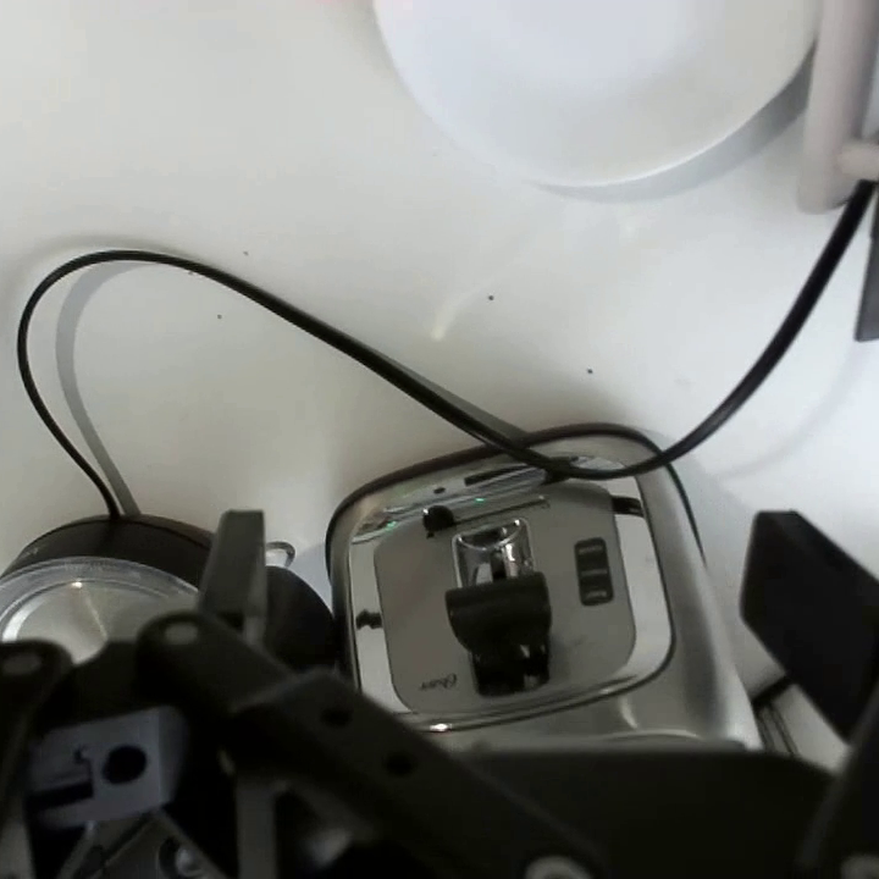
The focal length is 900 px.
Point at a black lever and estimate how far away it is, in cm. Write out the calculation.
Location: (499, 624)
Edge pixels: (492, 582), (517, 690)
Apparent span = √((517 - 492)² + (690 - 582)²) = 111 px
Real span ≈ 4.1 cm
Depth = focal length × real span / apparent span = 900 × 4.1 / 111 = 33.2 cm
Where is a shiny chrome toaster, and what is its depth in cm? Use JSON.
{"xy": [702, 636], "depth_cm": 32.7}
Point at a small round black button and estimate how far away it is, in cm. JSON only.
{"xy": [438, 521], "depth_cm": 40.9}
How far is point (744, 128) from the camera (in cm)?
36.7
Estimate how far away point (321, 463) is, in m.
0.462
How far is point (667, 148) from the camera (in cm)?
36.2
